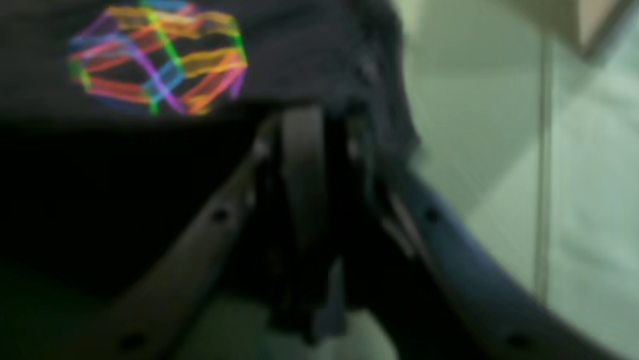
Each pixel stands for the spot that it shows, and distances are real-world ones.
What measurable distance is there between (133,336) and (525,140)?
15.37 inches

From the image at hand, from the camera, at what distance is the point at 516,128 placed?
39.9 centimetres

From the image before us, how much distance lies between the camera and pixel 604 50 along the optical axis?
43.9cm

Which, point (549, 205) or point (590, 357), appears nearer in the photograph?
point (590, 357)

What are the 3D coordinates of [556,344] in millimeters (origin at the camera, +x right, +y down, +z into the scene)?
(29, 20, 56)

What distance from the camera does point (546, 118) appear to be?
1.333 feet

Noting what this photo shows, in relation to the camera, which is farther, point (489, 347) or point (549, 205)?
point (549, 205)

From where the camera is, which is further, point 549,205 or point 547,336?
point 549,205

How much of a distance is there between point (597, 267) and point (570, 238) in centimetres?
2.7

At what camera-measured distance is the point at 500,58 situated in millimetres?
443

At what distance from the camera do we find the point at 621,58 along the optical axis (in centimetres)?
45.3

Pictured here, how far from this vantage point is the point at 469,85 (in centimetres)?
42.2

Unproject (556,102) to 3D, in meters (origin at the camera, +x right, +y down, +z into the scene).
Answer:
(0.214, -0.070, 0.417)

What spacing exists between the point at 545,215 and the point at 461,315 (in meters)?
0.33

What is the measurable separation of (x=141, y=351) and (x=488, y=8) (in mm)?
507

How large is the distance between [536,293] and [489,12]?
0.973 ft

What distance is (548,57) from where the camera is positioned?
1.470ft

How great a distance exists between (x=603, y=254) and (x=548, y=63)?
19.6 cm

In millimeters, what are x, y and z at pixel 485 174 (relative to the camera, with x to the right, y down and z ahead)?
(133, -5, 372)

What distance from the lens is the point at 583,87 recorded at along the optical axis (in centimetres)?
43.0

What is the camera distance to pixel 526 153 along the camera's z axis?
0.39 m
